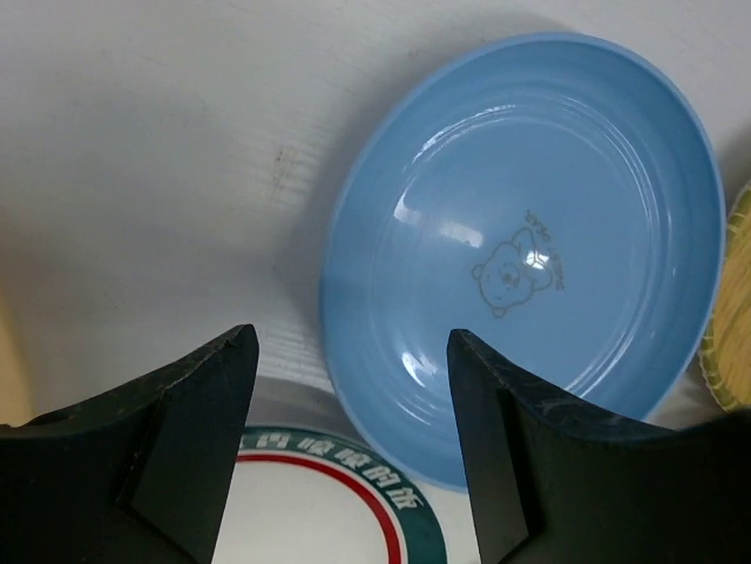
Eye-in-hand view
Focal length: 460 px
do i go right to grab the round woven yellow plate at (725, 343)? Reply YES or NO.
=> YES
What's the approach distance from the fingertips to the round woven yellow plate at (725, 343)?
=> approx. 52 mm
